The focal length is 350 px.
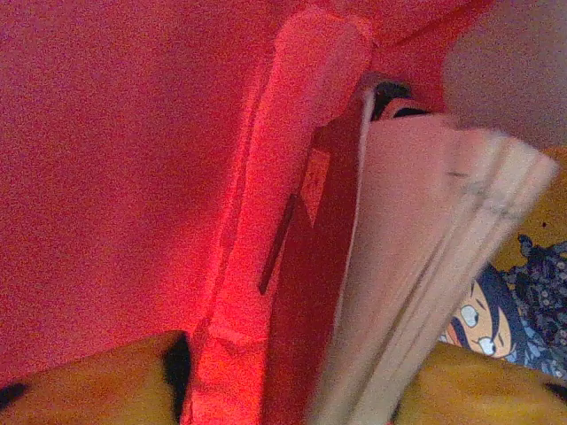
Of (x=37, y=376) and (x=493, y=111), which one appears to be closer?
(x=37, y=376)

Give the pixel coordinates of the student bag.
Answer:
(133, 159)

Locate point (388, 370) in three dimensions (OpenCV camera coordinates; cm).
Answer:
(2.1, 3.1, 6.9)

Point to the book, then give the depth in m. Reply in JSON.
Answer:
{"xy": [416, 266], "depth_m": 0.066}

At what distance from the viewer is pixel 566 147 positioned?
10.6cm

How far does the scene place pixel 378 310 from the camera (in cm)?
6.9

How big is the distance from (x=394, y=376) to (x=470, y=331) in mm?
72

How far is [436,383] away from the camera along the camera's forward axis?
0.213 feet

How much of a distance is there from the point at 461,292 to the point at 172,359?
67 millimetres

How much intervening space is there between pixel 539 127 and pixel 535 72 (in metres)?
0.02

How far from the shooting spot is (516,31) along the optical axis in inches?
4.73

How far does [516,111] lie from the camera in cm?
11.8

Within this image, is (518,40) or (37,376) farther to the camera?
(518,40)

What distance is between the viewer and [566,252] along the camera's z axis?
4.05 inches

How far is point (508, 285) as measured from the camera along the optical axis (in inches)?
4.59

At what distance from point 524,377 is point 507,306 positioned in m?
0.06

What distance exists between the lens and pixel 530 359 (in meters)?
0.11

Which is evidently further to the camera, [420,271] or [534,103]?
[534,103]

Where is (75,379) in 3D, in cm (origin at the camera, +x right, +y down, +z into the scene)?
(-4.2, 3.3, 6.9)
